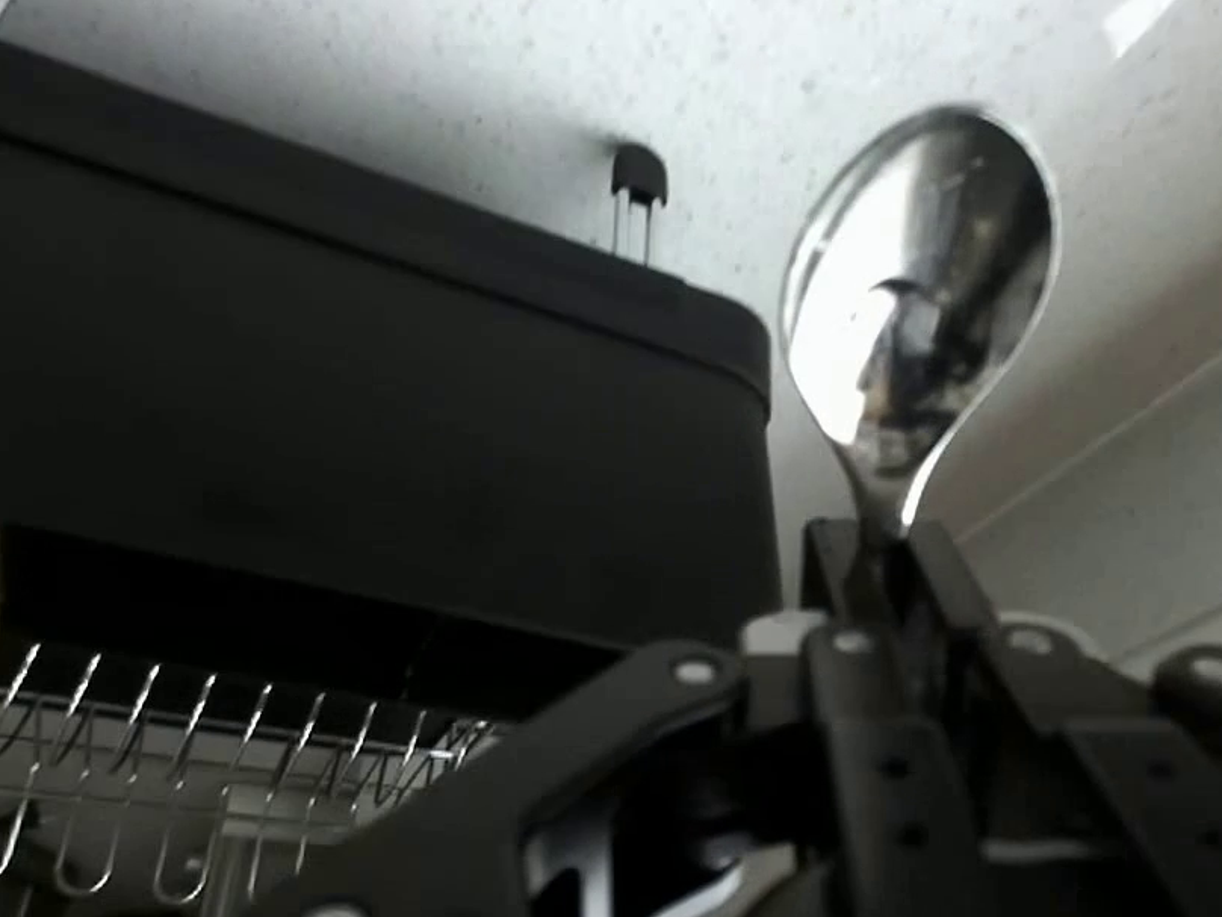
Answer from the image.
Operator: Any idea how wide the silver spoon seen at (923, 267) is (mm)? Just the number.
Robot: 37
